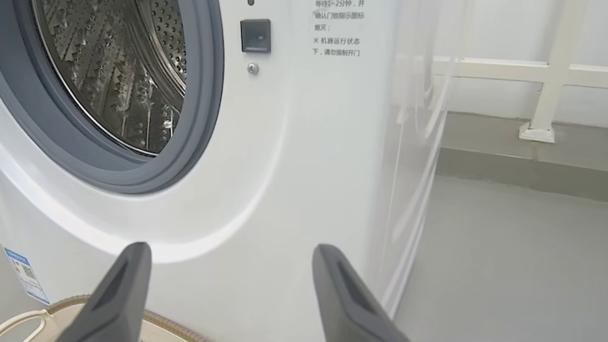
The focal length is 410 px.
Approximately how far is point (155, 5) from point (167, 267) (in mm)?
406

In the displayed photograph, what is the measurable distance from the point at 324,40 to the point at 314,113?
0.149ft

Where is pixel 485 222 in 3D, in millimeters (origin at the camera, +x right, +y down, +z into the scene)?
(344, 101, 876)

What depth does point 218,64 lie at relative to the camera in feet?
0.99

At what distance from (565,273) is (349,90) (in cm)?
66.2

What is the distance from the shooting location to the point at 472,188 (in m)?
0.99

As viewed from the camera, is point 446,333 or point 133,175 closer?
point 133,175

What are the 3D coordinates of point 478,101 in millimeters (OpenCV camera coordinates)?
(417, -169, 1118)

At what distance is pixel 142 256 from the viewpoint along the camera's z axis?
0.272 ft

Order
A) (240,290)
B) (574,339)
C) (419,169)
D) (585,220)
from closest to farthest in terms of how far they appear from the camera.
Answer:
(240,290) → (419,169) → (574,339) → (585,220)

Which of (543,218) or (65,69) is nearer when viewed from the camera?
(65,69)

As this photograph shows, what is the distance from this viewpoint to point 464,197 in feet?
3.13

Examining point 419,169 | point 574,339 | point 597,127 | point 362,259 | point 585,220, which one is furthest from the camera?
point 597,127

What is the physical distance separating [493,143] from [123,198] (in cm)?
86.9

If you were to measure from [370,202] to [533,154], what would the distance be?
0.84 metres

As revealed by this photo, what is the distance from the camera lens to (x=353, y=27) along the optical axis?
0.24m

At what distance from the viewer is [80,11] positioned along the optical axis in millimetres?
501

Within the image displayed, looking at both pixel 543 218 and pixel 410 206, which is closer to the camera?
pixel 410 206

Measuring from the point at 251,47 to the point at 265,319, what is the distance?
245 mm

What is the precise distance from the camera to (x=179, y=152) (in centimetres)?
34.9

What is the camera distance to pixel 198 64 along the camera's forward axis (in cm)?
30.0

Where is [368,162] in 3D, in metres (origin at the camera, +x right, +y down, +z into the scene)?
(0.038, -0.005, 0.271)

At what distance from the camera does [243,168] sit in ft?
1.09
